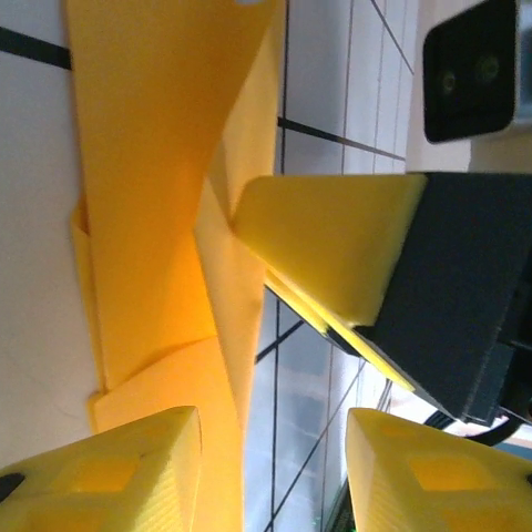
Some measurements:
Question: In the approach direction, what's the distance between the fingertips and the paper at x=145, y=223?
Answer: Looking down the gripper's axis, the fingertips are behind the paper at x=145, y=223 by 1.5 inches.

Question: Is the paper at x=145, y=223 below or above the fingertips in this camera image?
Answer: In the camera image, the paper at x=145, y=223 is above the fingertips.

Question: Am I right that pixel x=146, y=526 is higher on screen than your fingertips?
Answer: No.

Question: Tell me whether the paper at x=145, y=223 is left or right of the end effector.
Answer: Aligning the TCP with the paper at x=145, y=223 requires a shift to the left.

